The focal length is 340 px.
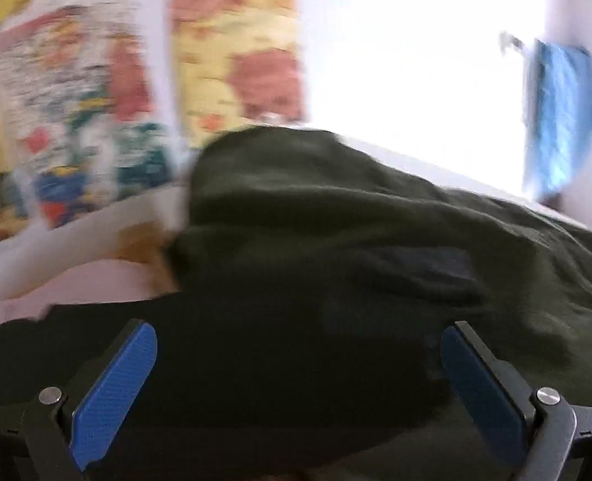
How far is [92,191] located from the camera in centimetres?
52.5

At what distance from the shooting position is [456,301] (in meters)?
0.20

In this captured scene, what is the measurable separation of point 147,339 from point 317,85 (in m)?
0.67

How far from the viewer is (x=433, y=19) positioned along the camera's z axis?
73.0cm

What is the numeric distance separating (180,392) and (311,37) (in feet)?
2.16

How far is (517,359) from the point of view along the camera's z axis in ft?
0.57

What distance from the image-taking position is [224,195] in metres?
0.34

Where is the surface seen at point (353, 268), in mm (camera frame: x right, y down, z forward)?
(40, 19, 232)

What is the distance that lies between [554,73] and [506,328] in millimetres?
1539

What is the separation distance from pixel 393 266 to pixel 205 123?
488mm

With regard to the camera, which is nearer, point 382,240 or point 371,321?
point 371,321

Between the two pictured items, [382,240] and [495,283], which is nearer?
[495,283]

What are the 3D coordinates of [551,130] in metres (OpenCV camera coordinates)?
(1.154, -0.478, 1.159)

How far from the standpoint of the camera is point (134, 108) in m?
0.51

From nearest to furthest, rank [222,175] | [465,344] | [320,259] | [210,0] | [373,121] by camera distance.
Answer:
[465,344]
[320,259]
[222,175]
[210,0]
[373,121]

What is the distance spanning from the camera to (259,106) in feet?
2.04

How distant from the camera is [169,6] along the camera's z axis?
0.45m

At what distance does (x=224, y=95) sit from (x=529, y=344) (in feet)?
1.95

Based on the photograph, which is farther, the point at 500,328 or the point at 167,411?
the point at 167,411

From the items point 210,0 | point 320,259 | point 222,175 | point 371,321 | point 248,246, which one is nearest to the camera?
point 371,321

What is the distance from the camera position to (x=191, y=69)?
52.6cm

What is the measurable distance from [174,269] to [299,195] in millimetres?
144

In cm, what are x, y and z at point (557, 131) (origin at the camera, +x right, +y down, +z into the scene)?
(120.8, -48.3, 116.9)
